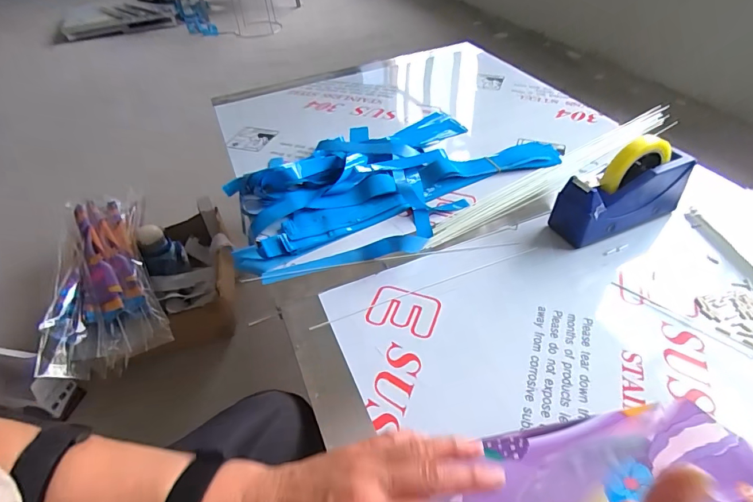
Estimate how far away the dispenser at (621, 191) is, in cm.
63.6
